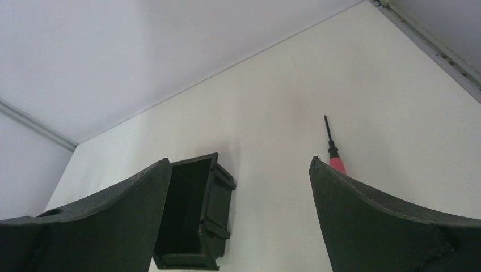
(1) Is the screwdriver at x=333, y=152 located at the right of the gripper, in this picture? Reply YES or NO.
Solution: YES
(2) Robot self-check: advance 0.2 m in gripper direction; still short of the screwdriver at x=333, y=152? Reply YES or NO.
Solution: NO
